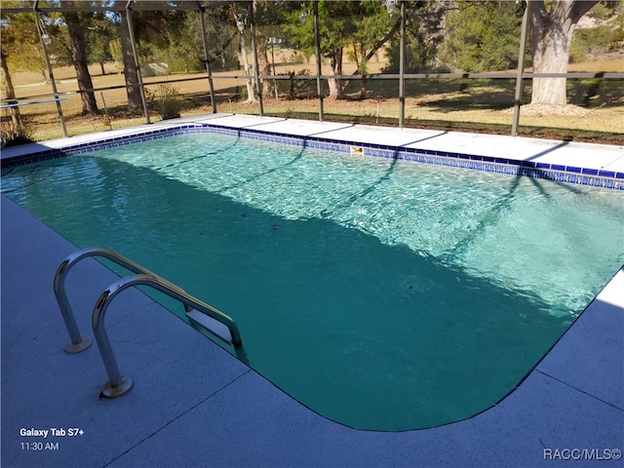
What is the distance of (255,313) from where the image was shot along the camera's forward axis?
3695 millimetres

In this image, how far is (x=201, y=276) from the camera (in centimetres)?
430

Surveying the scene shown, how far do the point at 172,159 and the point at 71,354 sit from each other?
6423mm

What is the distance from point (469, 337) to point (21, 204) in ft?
21.0

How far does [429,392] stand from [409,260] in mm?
1764

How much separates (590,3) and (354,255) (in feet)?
31.7

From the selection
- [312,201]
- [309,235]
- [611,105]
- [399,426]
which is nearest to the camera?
[399,426]

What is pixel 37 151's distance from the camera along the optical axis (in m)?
8.82

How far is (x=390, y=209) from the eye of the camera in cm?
553

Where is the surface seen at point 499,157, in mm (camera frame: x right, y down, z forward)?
(2710, -1105, 6414)

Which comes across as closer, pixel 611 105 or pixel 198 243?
pixel 198 243

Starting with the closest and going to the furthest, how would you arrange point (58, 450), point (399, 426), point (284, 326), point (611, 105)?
point (58, 450), point (399, 426), point (284, 326), point (611, 105)

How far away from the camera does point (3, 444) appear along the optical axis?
83.8 inches

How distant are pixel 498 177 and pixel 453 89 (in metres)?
11.2

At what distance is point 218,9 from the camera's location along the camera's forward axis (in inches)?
675

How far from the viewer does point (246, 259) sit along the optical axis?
457 cm

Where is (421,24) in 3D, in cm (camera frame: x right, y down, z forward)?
(345, -659, 1399)

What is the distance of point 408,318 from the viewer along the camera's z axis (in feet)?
11.4

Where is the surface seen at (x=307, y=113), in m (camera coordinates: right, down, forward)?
(-0.12, -3.31, 12.22)

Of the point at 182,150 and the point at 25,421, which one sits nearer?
the point at 25,421

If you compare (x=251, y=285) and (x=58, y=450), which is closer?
(x=58, y=450)

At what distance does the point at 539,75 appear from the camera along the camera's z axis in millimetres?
6793

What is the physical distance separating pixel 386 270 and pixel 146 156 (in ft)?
21.5
